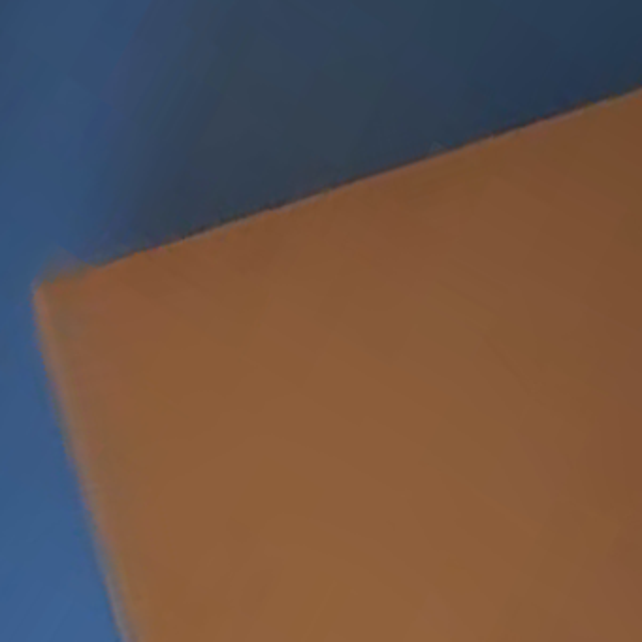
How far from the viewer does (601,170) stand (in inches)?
16.71

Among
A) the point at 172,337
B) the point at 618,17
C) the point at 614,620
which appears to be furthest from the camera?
the point at 618,17

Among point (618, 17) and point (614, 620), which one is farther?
point (618, 17)

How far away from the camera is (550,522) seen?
0.392 m

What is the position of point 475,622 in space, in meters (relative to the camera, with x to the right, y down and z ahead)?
(0.044, 0.087, 0.387)

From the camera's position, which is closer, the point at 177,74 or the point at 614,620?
the point at 614,620

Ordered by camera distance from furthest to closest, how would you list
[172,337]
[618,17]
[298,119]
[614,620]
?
[298,119]
[618,17]
[172,337]
[614,620]

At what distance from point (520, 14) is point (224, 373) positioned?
0.322 metres

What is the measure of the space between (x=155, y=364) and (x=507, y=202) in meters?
0.121

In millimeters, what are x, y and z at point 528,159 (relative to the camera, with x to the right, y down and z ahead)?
(66, -52, 431)

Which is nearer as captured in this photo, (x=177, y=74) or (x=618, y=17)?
(x=618, y=17)

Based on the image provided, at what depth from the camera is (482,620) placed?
387 millimetres

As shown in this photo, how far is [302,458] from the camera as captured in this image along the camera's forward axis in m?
0.407

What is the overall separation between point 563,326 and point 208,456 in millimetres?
116

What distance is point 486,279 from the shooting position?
423 mm

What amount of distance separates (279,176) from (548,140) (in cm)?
35.4

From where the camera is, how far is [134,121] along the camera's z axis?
77.2 centimetres

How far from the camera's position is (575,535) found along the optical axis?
0.390m

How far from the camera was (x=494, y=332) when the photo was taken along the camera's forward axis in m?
0.418

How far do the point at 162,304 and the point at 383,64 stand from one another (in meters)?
0.329

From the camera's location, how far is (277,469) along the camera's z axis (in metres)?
0.406

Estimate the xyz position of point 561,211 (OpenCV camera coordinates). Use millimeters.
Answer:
(76, -34, 424)
